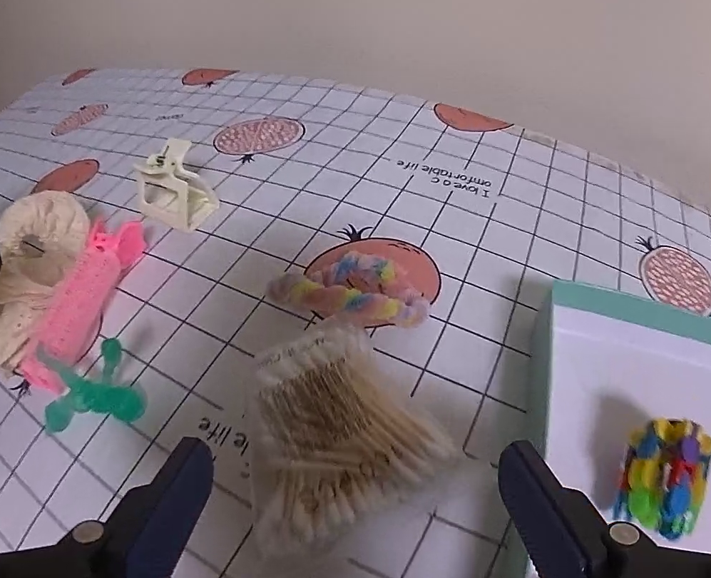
**Question:** Let me know the depth of point (185,349). Give it in cm. Roughly is fine.
**Answer:** ~20 centimetres

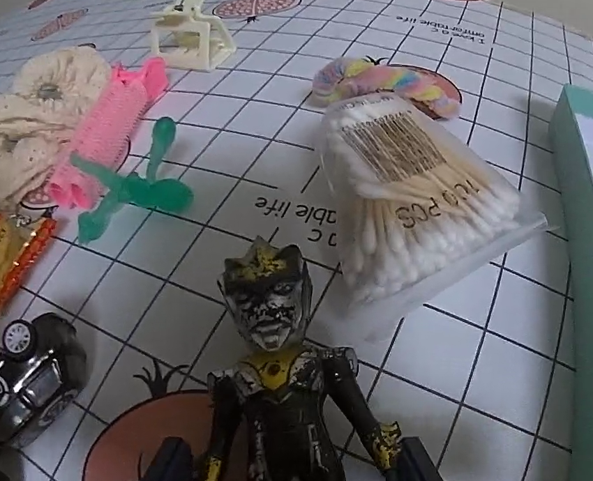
**Question:** Let me know the depth of point (561,63). Give it in cm. Roughly is fine.
**Answer:** ~26 centimetres

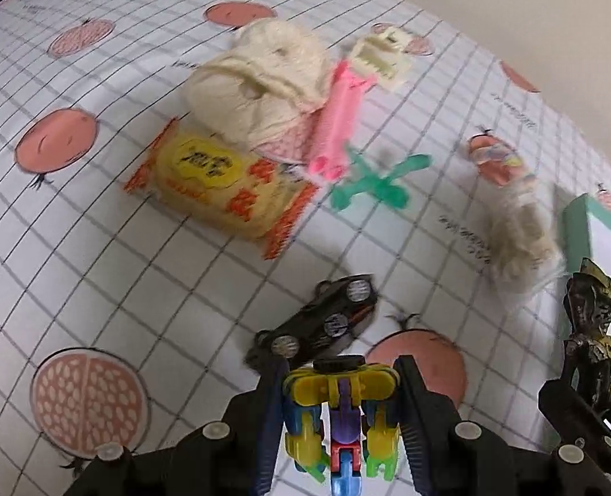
**Question:** Let me know the depth of point (220,268). Give it in cm. Roughly is fine.
**Answer:** ~19 centimetres

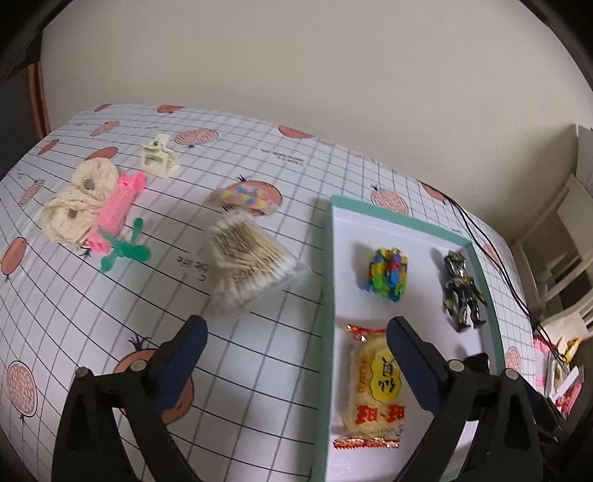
**Question:** Let me know the depth of point (240,165). Give it in cm. Roughly is fine.
**Answer:** ~28 centimetres

